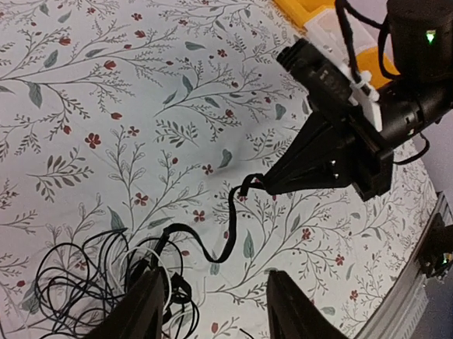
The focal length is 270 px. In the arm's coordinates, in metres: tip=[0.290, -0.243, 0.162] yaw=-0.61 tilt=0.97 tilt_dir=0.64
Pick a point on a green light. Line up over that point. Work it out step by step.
Green light: at (430, 33)
Where the gripper would land: (144, 272)
Gap right in the picture ≈ 0.135 m
Gap up in the picture ≈ 0.141 m
Picture right, in the arm's axes = (cos(yaw), sin(yaw)) = (cos(-0.61), sin(-0.61)) = (0.820, -0.573)
Picture up, in the arm's axes = (-sin(yaw), cos(yaw)) = (0.573, 0.820)
Move = gap right × picture right + gap up × picture up = 0.135 × (0.820, -0.573) + 0.141 × (0.573, 0.820) = (0.191, 0.038) m
New position = tip + move = (0.290, -0.243) + (0.191, 0.038) = (0.481, -0.205) m
Distance to move = √(0.191² + 0.038²) = 0.195 m
Lined up already (within 0.02 m)? 0.195 ≥ 0.02, so no
